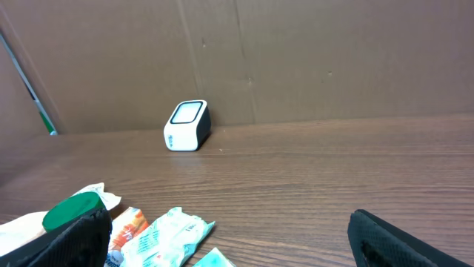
which one closer to camera, the green-lidded jar or the scanner?
[A] the green-lidded jar
[B] the scanner
Answer:
[A]
Before the grasp: does the scanner fit within a 300 millimeters grip aperture?
[A] No
[B] Yes
Answer:
[B]
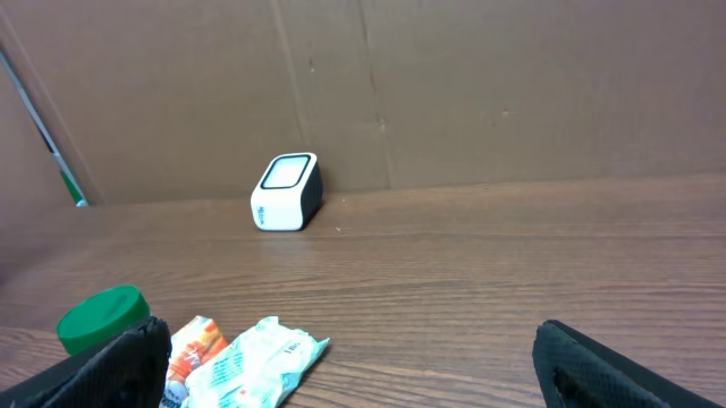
which one closer to camera, the small orange packet @ (195, 347) or the white scanner?
[A] the white scanner
[B] the small orange packet
Answer:
[B]
Before the grasp: does the white scanner fit within a 200 millimeters grip aperture?
[A] Yes
[B] No
Answer:
[A]
